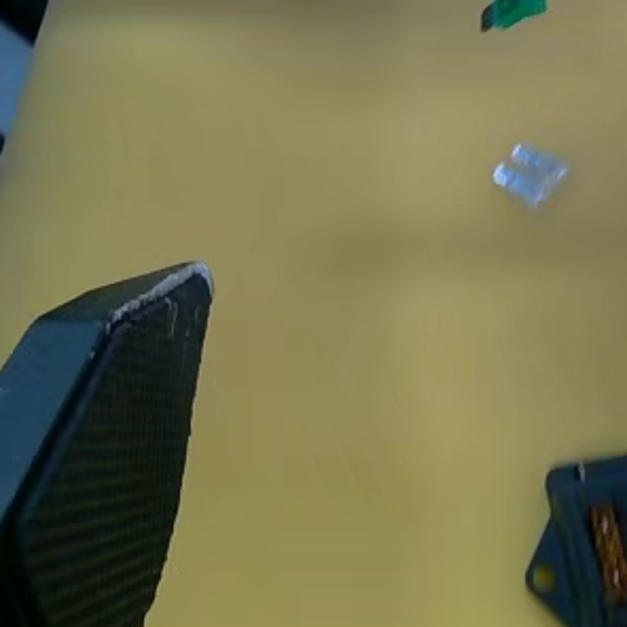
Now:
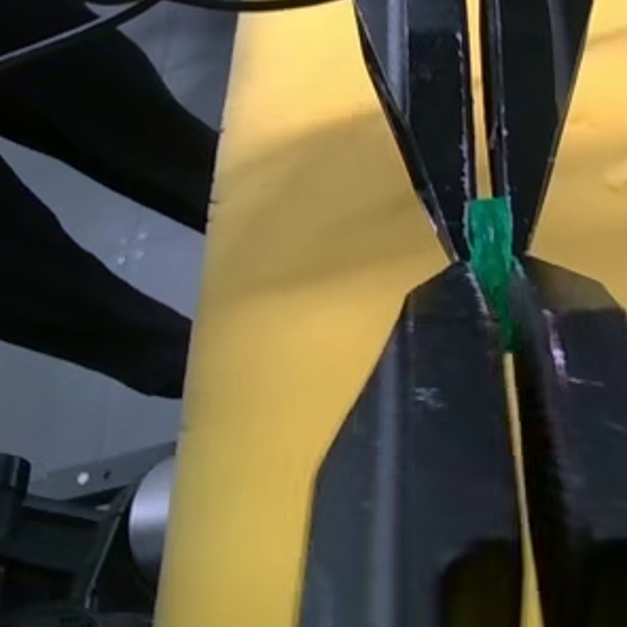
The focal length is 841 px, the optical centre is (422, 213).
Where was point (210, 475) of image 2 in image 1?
[21, 234]
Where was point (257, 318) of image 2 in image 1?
[101, 80]
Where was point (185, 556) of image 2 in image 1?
out of view
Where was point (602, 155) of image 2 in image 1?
out of view
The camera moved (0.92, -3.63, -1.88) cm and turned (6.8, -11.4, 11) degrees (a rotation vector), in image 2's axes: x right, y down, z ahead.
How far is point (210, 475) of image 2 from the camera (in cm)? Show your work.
Same point in image 1: (21, 234)
Lens distortion: small
With the camera's turn undone = (21, 234) rotated by (-6.8, 11.4, -11) degrees = (226, 386)
Shift in y = 386 - 475 = -89 px
Pixels from centre = 386 - 213 = 173 px
Depth = (focal length * move down - pixels from centre * move ahead) / shift = (841 * (-3.63) - 173 * (-1.88)) / (-89) = (-3052.83 - (-325.24)) / (-89) = -2727.59 / (-89) = 30.6 cm
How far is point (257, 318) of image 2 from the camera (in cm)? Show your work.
Same point in image 1: (101, 80)
Lens distortion: small
With the camera's turn undone = (101, 80) rotated by (-6.8, 11.4, -11) degrees = (274, 229)
Shift in y = 229 - 318 = -89 px
Pixels from centre = 229 - 213 = 16 px
Depth = (focal length * move down - pixels from centre * move ahead) / shift = (841 * (-3.63) - 16 * (-1.88)) / (-89) = (-3052.83 - (-30.08)) / (-89) = -3022.75 / (-89) = 34.0 cm
